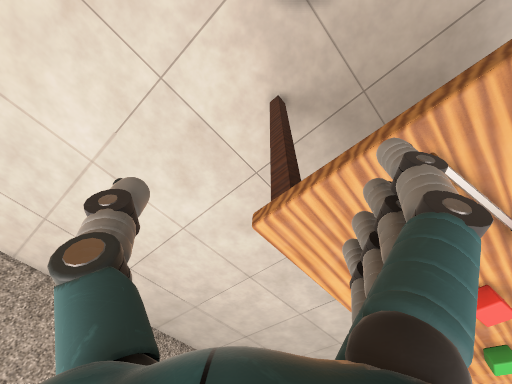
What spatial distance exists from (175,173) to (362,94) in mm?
956

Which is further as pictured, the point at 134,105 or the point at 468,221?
the point at 134,105

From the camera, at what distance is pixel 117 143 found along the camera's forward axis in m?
1.216

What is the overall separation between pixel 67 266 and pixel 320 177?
1.078 feet

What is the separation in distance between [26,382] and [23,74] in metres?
1.722

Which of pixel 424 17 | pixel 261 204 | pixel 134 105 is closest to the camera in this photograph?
pixel 424 17

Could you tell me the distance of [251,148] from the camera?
1202 millimetres

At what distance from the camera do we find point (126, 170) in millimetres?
1301

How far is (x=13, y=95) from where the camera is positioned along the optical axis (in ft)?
3.627

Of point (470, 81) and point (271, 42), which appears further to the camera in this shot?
point (271, 42)

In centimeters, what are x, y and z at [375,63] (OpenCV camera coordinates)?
(46.9, -50.4, 97.7)

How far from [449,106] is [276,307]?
1942 millimetres

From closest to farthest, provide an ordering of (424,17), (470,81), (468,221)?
(468,221), (470,81), (424,17)

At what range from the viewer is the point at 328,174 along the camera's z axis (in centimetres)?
36.0

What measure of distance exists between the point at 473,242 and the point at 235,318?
89.40 inches

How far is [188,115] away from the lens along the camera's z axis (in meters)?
1.124

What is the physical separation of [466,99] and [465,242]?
1.060ft

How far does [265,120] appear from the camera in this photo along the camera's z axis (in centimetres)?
112.2

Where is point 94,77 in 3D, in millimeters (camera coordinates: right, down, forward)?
(-681, -483, 1049)

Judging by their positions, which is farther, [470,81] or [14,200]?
[14,200]

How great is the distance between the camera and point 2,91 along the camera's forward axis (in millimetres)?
1097

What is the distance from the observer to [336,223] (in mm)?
403

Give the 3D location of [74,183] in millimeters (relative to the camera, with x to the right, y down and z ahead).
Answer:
(-993, -47, 1362)
